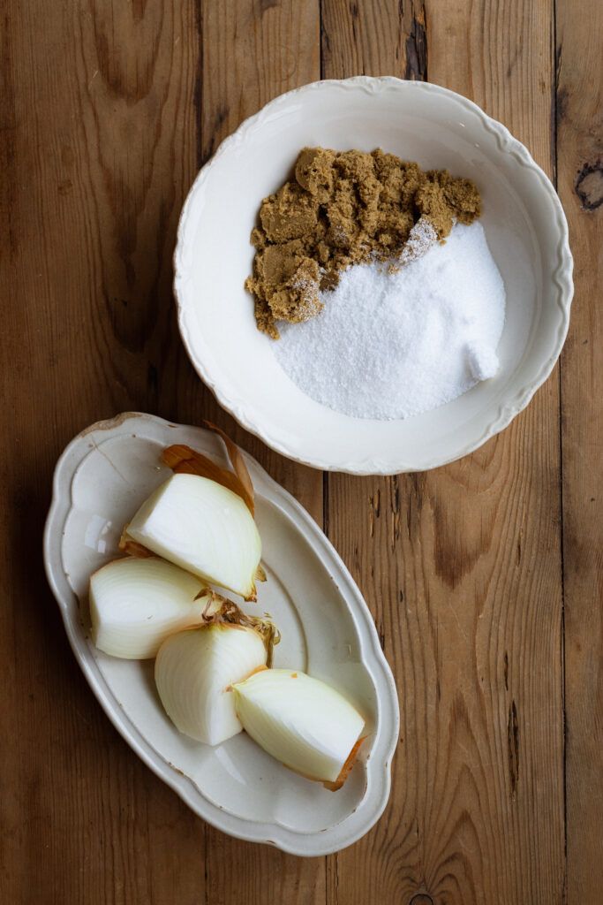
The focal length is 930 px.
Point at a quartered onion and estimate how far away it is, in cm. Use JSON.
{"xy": [200, 531], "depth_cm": 42.8}
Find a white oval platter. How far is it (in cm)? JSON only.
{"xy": [287, 597], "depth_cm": 45.7}
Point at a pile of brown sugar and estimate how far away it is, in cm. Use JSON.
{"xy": [344, 225], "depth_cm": 42.5}
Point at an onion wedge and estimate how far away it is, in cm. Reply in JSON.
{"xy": [211, 670], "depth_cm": 42.4}
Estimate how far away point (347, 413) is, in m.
0.438
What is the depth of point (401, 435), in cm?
43.3
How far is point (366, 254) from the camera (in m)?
0.429
